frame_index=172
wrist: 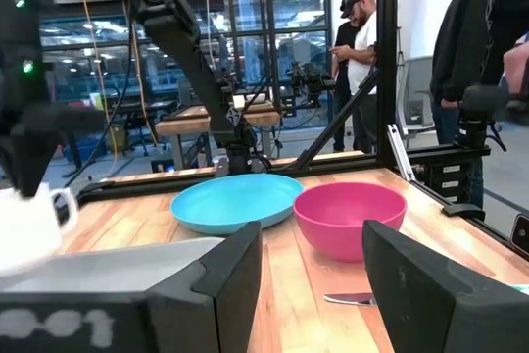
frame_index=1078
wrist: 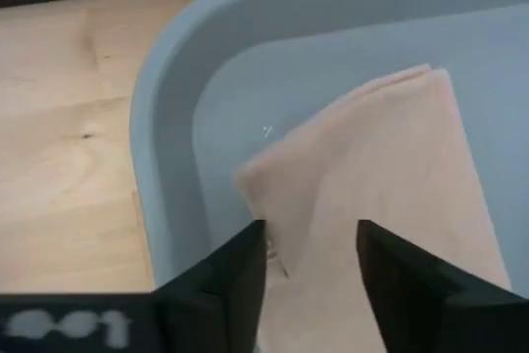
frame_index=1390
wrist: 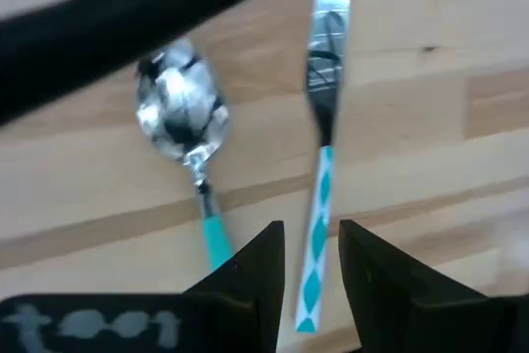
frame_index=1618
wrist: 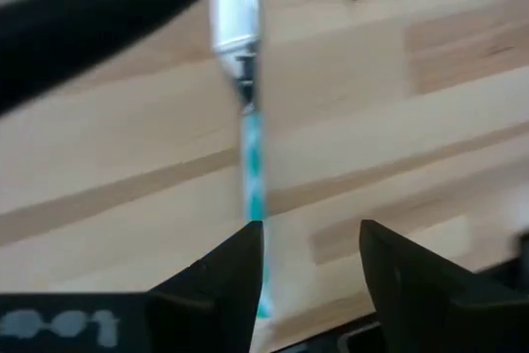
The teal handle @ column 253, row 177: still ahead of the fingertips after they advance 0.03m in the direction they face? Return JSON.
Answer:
{"answer": true}
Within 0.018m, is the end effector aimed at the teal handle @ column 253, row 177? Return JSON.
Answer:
{"answer": false}
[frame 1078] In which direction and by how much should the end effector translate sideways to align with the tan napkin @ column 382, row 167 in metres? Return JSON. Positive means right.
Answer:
{"right_m": 0.035}
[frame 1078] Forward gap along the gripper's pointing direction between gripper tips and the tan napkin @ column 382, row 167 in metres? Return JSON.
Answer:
{"answer_m": 0.046}
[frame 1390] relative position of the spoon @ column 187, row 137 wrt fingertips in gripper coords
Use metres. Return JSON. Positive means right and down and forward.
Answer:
{"right_m": -0.059, "down_m": -0.022, "forward_m": 0.055}
